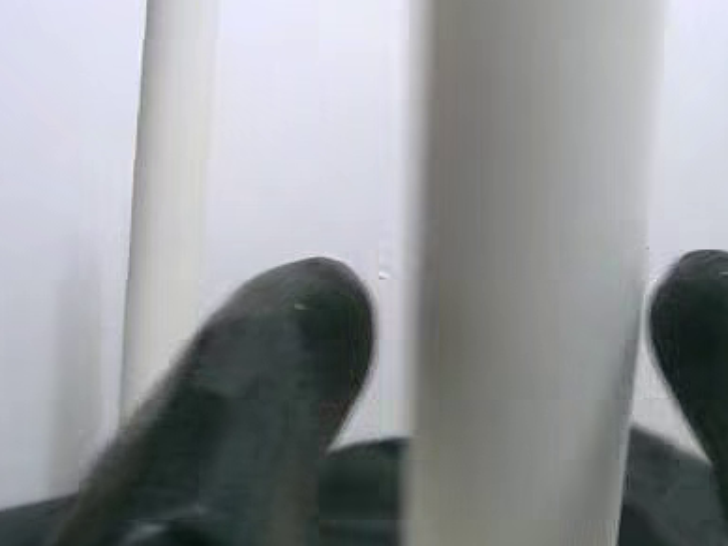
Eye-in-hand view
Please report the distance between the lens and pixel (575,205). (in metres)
It's 0.084 metres away.
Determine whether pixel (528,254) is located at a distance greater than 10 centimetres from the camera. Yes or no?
No
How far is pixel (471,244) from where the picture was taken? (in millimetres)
That's 88 millimetres.
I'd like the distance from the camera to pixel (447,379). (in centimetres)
9.4 centimetres, roughly.
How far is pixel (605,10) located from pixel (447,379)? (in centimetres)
Approximately 4.6 centimetres.
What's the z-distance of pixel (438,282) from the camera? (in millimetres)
Depth: 93 millimetres.
